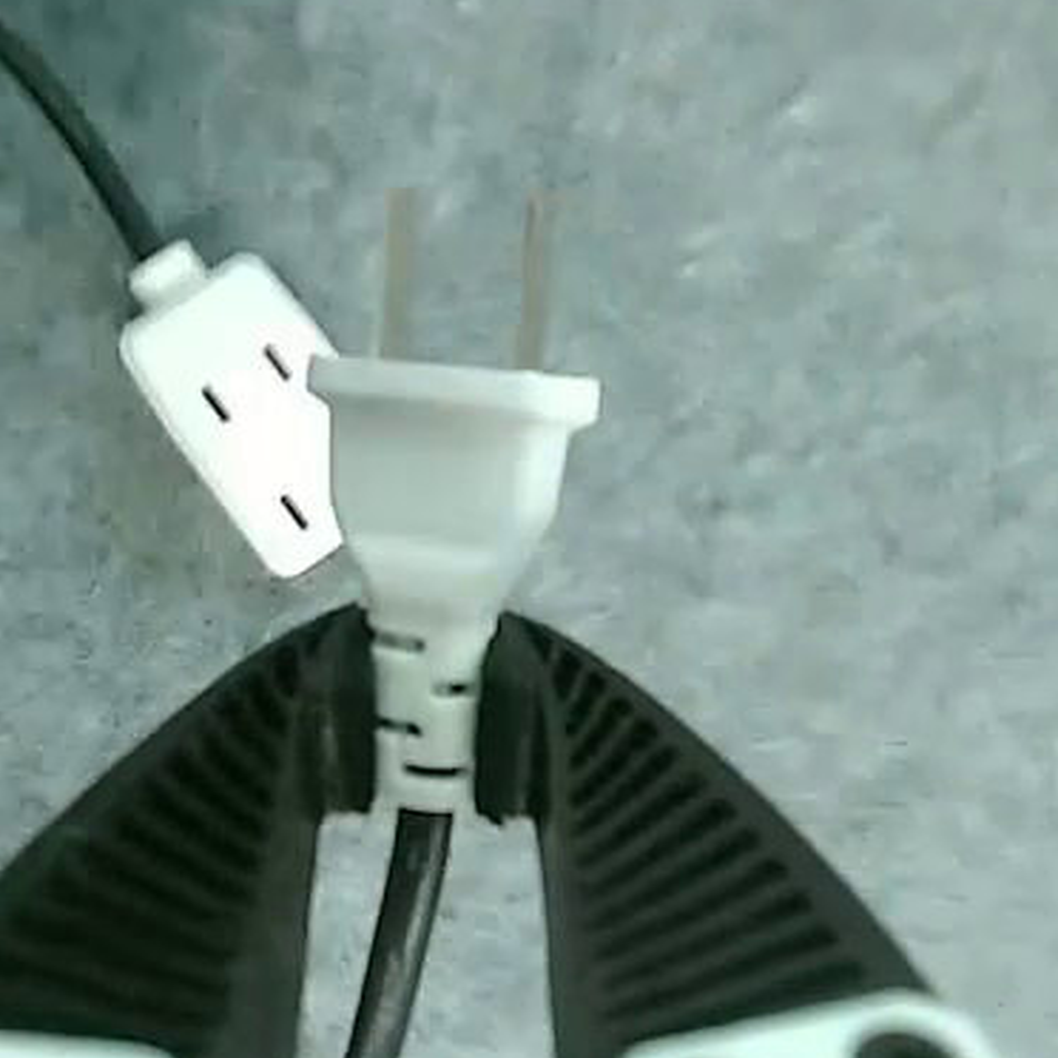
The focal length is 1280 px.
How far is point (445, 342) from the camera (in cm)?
23.0
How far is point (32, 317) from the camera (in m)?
0.218
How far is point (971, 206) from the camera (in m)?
0.250
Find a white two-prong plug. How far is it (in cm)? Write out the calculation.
Location: (450, 456)
Opposite edges: (339, 518), (560, 481)
Size in pixels = sqrt((560 - 339)^2 + (518 - 481)^2) = 224 px
Real size: about 2.1 cm
Distance from the camera = focal length * real size / size in pixels = 1280 * 2.1 / 224 = 12.0 cm
